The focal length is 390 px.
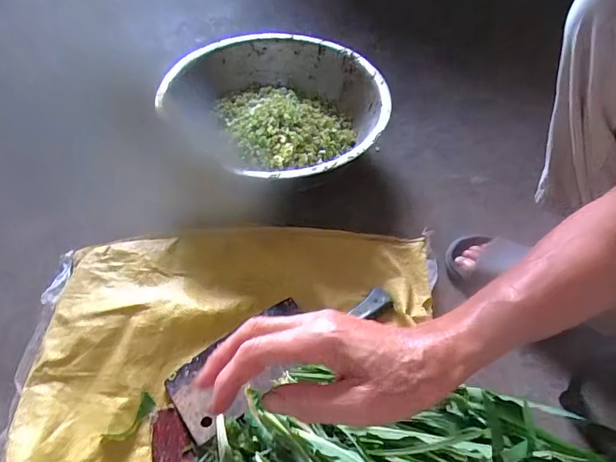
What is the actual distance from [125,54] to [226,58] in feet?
1.67

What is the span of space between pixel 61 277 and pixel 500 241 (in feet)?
2.03

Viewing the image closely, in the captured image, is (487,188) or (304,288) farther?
(487,188)

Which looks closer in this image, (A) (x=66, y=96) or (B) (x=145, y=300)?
(B) (x=145, y=300)

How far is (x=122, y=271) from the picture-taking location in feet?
1.67

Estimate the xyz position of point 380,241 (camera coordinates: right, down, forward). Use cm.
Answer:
(10.8, 1.6, 58.6)

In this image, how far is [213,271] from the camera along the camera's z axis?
537 millimetres

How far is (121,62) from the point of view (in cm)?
106.0

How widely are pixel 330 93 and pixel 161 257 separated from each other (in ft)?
1.42

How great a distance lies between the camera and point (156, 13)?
923 millimetres

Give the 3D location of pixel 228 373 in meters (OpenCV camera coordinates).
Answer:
(-0.048, 0.085, 0.232)

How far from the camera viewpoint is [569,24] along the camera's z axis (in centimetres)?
33.7

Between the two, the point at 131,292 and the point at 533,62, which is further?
the point at 533,62

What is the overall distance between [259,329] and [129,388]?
0.28m

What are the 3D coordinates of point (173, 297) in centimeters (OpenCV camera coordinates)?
(-17.1, 8.4, 49.6)

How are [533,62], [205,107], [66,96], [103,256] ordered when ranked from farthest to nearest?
[66,96] > [533,62] > [205,107] > [103,256]

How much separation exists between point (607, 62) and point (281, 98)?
470mm

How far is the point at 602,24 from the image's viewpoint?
303mm

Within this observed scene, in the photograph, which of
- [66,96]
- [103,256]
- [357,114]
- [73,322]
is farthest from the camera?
[66,96]

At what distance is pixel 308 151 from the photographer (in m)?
0.64

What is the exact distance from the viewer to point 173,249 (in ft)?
1.77

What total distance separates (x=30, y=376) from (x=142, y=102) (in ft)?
3.08

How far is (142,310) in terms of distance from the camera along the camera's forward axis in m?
0.48
